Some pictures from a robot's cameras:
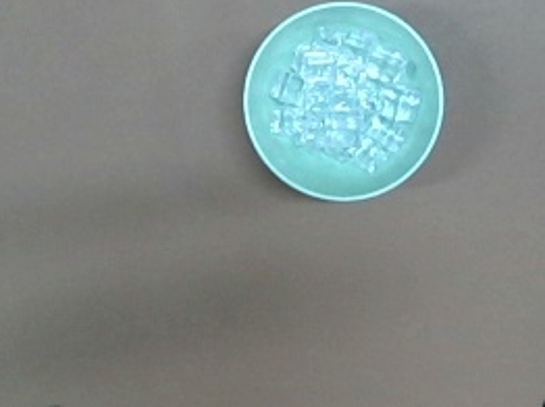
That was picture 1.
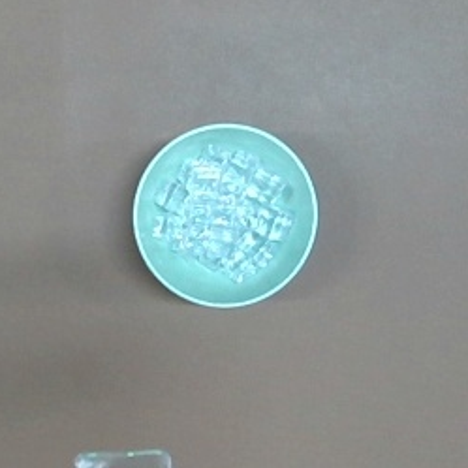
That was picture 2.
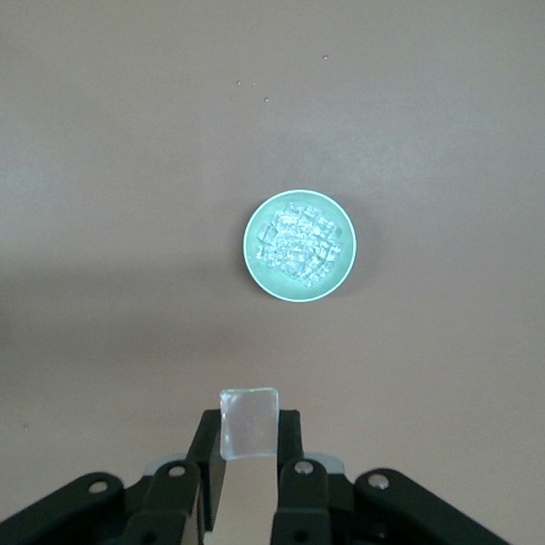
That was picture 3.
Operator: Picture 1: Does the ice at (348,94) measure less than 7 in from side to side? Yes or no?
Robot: Yes
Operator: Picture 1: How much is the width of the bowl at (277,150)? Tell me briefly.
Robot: About 5.4 in.
